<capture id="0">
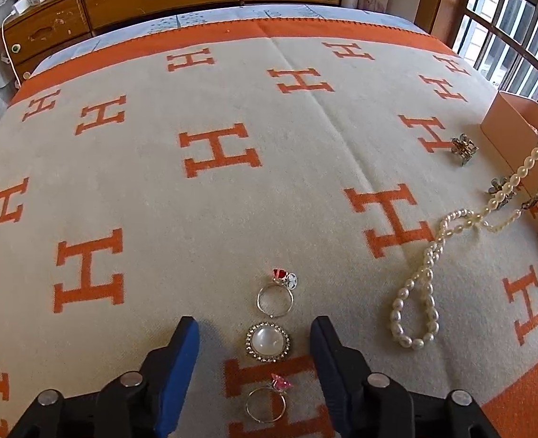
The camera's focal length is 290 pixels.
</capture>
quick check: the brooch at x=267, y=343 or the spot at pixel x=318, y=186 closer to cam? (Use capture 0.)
the brooch at x=267, y=343

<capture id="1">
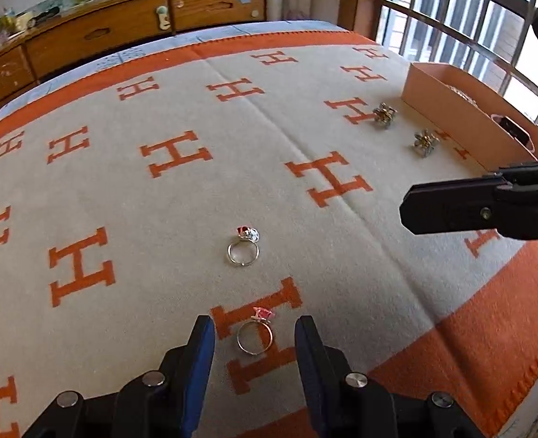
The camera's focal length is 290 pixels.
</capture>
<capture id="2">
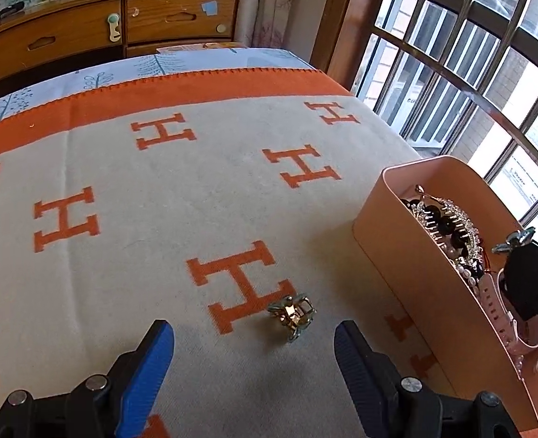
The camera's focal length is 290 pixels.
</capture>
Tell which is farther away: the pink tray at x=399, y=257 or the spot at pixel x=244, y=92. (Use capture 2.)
the spot at pixel x=244, y=92

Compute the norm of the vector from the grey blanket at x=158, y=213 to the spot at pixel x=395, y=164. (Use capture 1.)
17.9 cm

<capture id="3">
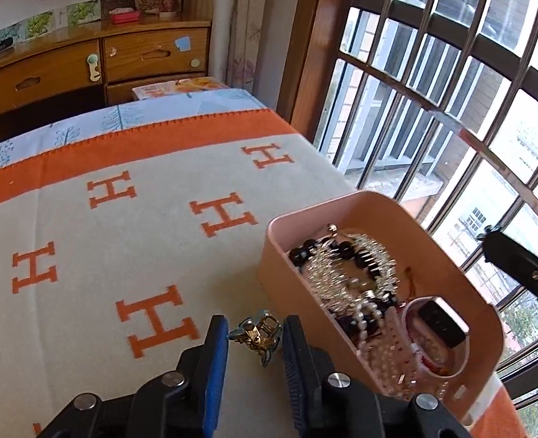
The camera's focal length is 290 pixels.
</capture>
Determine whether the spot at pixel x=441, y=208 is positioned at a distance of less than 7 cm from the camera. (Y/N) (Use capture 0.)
N

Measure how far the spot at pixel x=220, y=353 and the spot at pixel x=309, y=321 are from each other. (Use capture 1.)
4.7 cm

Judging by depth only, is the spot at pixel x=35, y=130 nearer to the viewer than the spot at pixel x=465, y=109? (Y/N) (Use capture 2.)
Y

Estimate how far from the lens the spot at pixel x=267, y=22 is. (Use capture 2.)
77.9 cm

